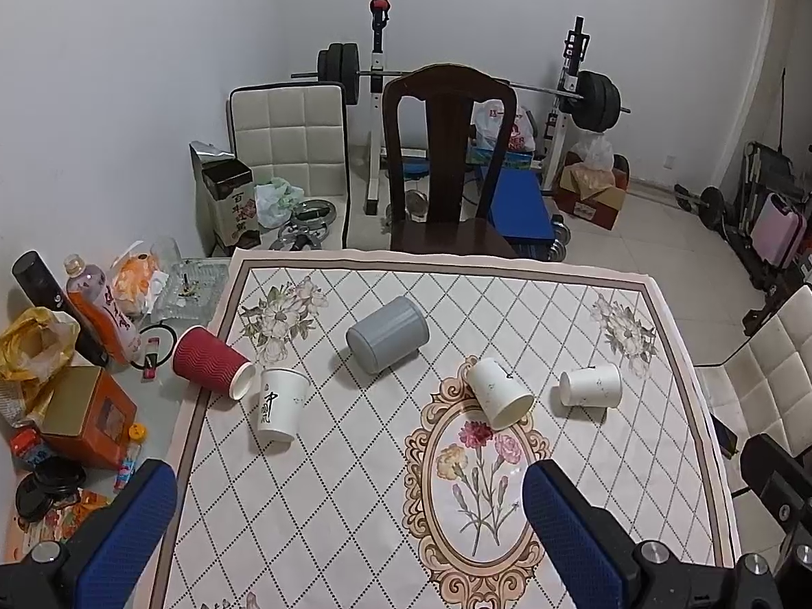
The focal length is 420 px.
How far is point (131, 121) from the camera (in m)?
0.746
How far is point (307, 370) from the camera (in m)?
0.650
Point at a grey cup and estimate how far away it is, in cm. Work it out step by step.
Pixel: (395, 329)
Edges: (355, 355), (423, 314)
Size in the image = √((423 - 355)² + (355 - 314)²) = 79 px
Real size ≈ 11.5 cm
Depth = focal length · real size / size in the image = 420 · 11.5 / 79 = 61.1 cm
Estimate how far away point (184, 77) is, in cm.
92.7
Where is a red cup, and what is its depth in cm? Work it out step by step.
Pixel: (204, 358)
Edges: (203, 387), (225, 343)
Size in the image = √((225 - 203)² + (387 - 343)²) = 49 px
Real size ≈ 7.2 cm
Depth = focal length · real size / size in the image = 420 · 7.2 / 49 = 61.7 cm
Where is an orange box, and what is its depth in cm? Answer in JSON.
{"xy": [90, 413], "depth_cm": 48.8}
